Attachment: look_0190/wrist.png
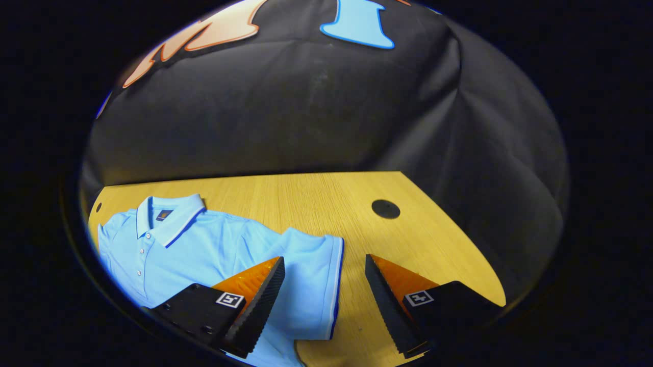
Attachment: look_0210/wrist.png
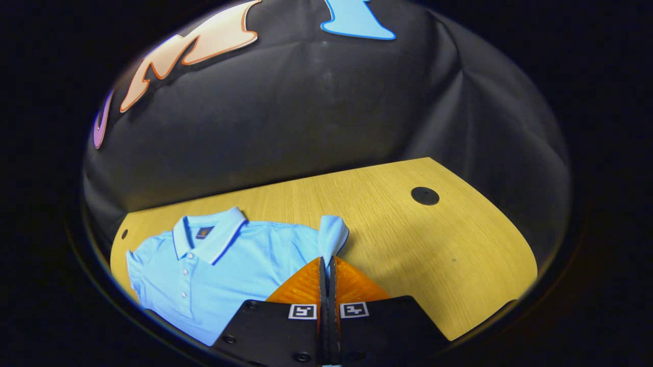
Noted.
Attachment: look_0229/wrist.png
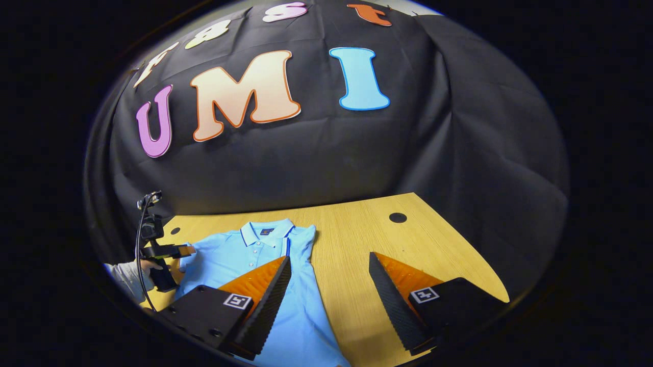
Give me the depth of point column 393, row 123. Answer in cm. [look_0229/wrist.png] 46.9
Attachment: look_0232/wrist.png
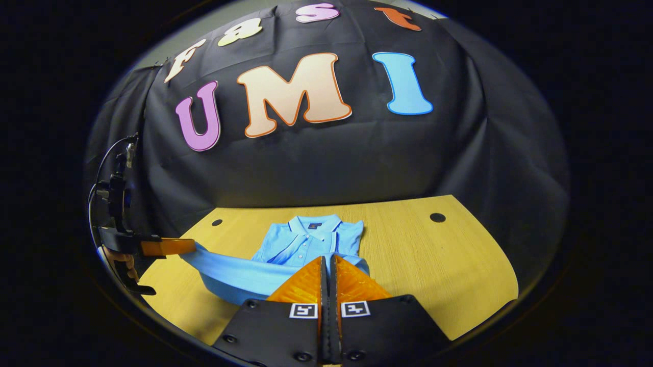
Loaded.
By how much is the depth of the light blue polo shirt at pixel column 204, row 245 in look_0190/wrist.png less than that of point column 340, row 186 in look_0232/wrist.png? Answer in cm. 41.3
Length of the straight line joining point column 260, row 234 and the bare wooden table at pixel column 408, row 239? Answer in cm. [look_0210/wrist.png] 20.5
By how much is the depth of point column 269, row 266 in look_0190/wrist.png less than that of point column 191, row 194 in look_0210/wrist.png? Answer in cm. 17.2
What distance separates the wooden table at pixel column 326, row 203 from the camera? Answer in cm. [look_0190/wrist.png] 26.5
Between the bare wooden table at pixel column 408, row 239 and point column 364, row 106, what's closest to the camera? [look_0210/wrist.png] bare wooden table at pixel column 408, row 239
